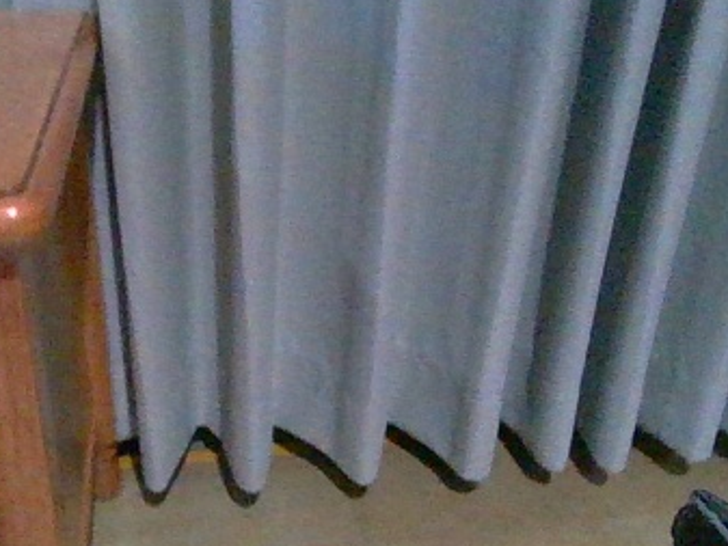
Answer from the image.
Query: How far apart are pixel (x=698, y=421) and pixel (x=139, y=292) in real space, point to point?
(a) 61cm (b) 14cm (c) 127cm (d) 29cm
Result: (a)
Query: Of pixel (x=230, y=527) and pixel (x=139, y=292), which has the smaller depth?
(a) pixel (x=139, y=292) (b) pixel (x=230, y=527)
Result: (a)
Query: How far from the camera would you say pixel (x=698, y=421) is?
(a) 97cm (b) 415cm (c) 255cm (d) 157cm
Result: (a)
